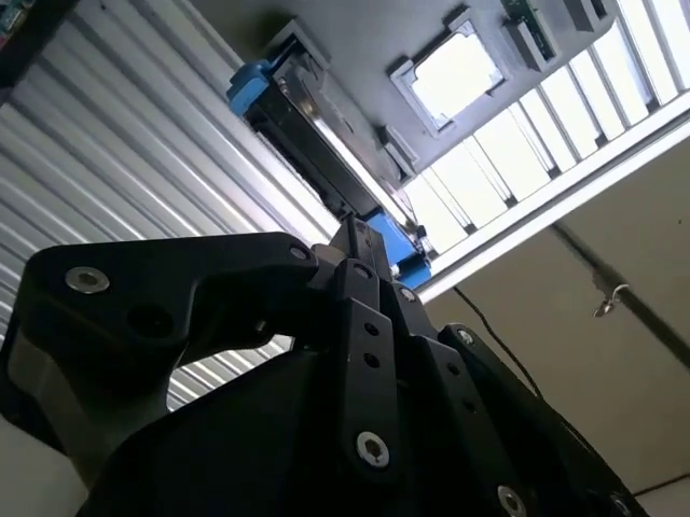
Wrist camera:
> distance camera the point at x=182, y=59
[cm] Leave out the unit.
28.4
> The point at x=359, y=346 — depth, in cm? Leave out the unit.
8.5
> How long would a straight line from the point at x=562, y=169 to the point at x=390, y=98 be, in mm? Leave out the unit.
148
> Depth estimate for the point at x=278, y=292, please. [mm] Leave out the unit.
104
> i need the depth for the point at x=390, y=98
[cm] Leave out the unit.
29.4
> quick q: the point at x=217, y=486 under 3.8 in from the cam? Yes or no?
Yes
